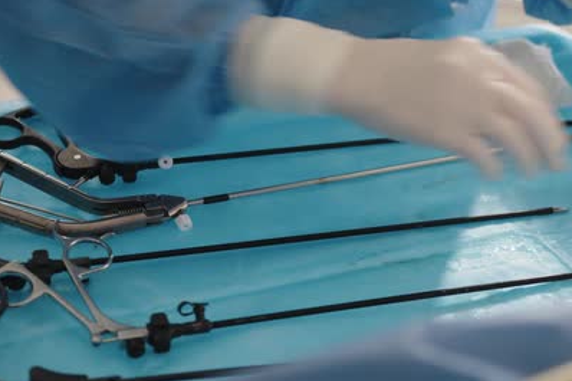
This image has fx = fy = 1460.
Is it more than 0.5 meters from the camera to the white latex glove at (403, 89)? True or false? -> true
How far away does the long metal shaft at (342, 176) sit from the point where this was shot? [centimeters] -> The long metal shaft at (342, 176) sits about 113.1 centimeters away.
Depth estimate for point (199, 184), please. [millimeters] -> Roughly 1121 millimeters from the viewpoint.
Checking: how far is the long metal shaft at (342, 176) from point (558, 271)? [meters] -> Somewhere around 0.190 meters.
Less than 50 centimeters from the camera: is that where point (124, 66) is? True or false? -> false
